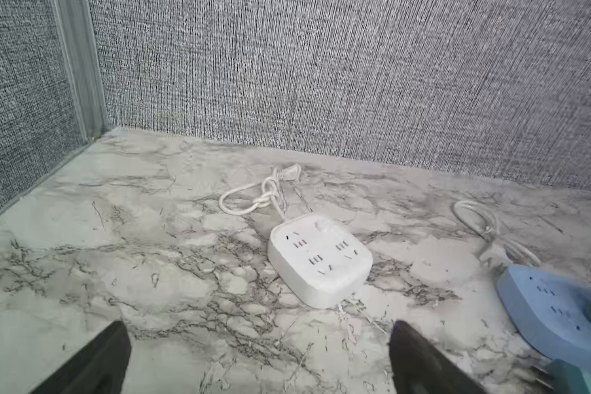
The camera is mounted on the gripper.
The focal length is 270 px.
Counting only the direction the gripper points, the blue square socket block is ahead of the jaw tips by 5.2in.
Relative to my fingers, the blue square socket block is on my right.
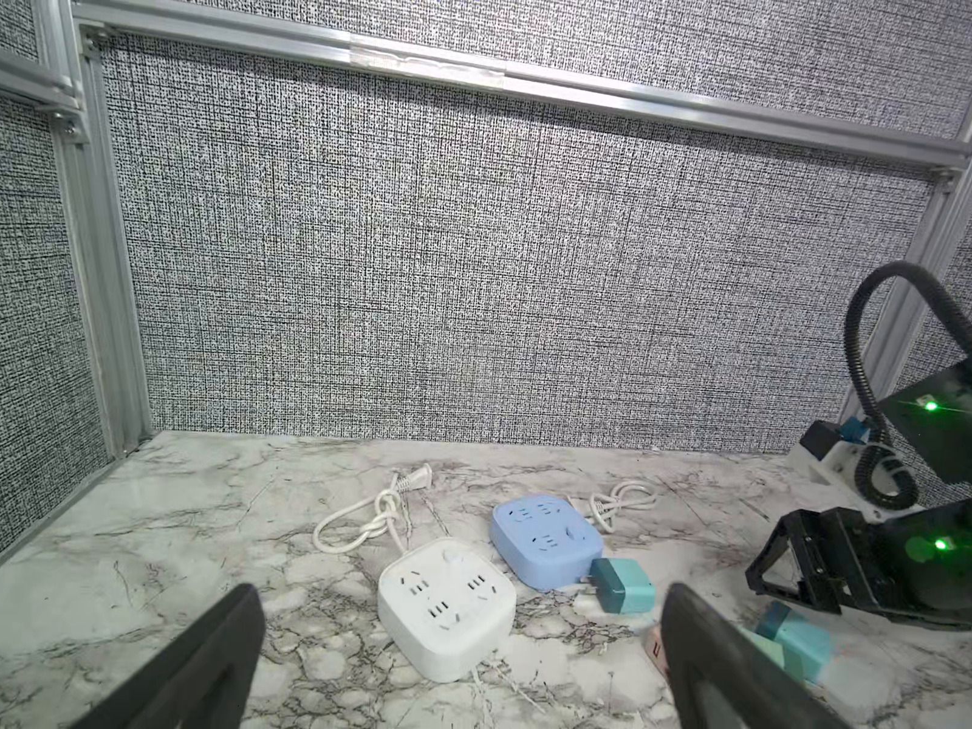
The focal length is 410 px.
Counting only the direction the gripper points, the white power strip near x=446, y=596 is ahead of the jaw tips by 6.3in.
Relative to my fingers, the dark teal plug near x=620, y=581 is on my right.
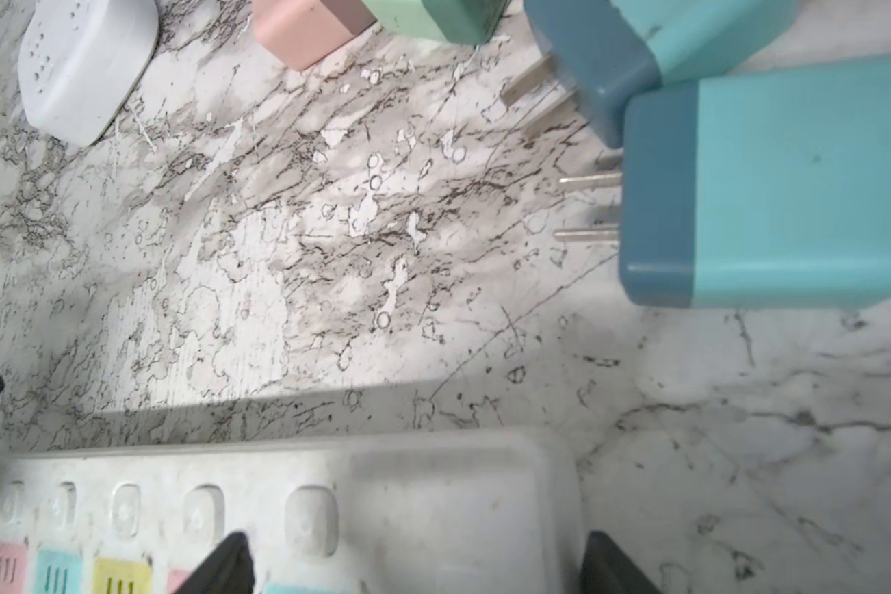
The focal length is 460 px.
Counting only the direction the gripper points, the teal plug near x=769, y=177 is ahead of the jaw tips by 0.8in.
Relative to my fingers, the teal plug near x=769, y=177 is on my right.
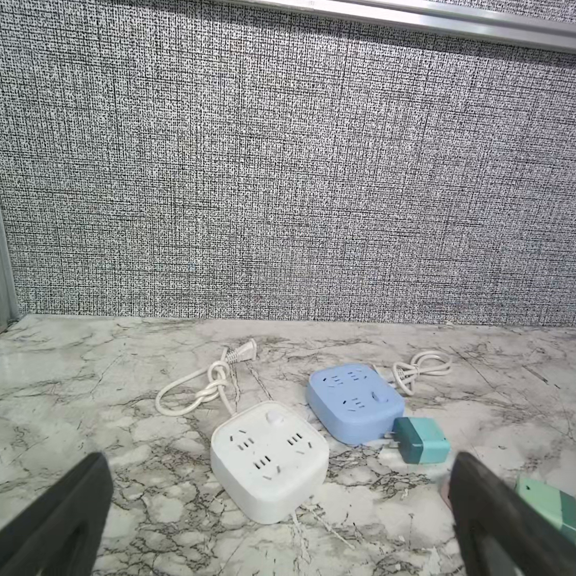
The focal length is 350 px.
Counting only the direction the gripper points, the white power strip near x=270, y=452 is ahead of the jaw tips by 6.4in.
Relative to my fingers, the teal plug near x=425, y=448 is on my right.
